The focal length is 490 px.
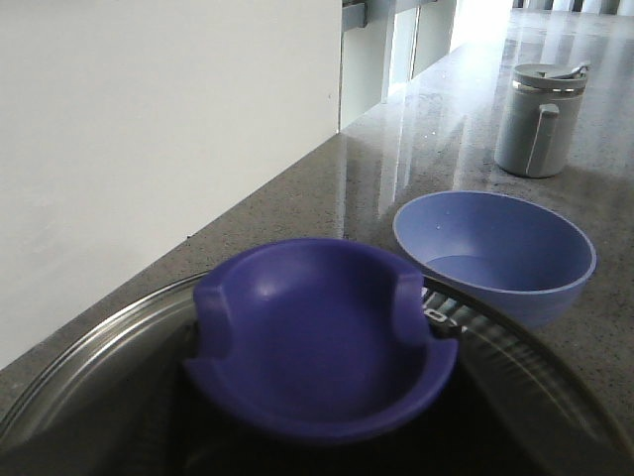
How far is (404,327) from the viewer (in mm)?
112

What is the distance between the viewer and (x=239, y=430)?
0.123 m

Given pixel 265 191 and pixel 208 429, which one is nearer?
pixel 208 429

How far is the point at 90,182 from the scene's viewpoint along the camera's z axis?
365 mm

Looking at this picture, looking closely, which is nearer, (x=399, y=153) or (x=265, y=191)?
(x=265, y=191)

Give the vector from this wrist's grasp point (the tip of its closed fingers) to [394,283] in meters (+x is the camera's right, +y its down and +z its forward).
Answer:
(0.019, -0.017, 0.003)

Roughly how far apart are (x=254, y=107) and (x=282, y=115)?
6.5 cm

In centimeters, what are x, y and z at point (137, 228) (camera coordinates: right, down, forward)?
(-15.4, 0.9, 41.9)

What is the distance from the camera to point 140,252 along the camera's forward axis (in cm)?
43.1

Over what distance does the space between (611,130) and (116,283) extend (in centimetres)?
75.3

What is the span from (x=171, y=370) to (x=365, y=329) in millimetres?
45

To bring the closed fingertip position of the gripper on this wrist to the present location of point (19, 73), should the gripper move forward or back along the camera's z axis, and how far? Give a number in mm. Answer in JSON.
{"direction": "forward", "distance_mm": 183}

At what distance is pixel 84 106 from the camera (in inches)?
13.57

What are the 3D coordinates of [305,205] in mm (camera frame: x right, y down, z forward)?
(-13, -14, 547)

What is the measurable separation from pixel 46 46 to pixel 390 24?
136.9 cm

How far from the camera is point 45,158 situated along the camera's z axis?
1.076 feet

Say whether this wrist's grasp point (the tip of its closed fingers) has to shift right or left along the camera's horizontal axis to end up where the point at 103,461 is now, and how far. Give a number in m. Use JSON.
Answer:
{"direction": "left", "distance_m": 0.034}

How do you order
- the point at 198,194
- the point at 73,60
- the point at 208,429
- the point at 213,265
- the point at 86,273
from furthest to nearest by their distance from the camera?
the point at 198,194 → the point at 213,265 → the point at 86,273 → the point at 73,60 → the point at 208,429

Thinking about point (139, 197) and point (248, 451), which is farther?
point (139, 197)

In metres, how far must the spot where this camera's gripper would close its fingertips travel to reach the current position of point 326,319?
0.010

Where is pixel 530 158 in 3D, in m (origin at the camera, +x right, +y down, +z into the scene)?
(0.261, -0.073, 0.603)

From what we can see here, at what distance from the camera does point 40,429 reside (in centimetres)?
6.8

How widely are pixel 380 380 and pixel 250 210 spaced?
441mm

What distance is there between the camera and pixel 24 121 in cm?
30.9

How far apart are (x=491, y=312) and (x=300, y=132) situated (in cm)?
50.0

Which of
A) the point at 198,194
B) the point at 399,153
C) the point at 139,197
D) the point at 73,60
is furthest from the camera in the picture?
the point at 399,153

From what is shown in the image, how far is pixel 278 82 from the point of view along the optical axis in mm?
560
